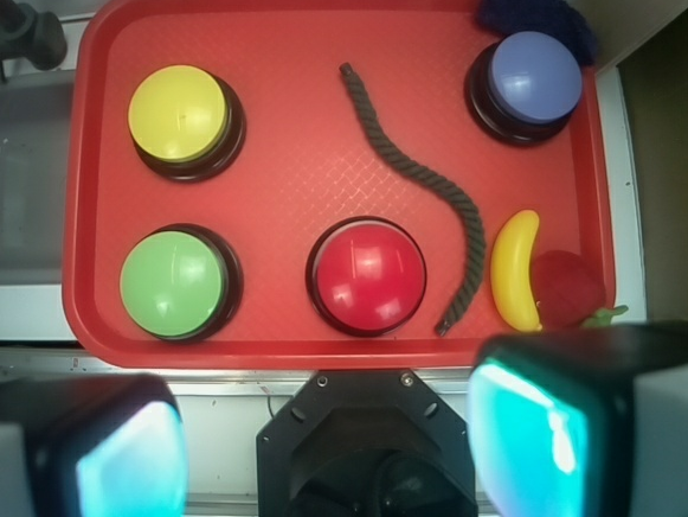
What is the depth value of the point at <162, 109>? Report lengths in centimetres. 26.2 centimetres.
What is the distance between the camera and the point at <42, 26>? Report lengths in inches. Roughly 10.6 inches.
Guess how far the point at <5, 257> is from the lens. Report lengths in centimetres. It's roughly 28.4 centimetres from the lens.
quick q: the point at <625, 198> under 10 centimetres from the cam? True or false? false
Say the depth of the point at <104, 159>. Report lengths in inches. The depth is 11.5 inches.
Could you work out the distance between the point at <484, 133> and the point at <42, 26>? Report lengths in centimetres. That's roughly 35.7 centimetres.
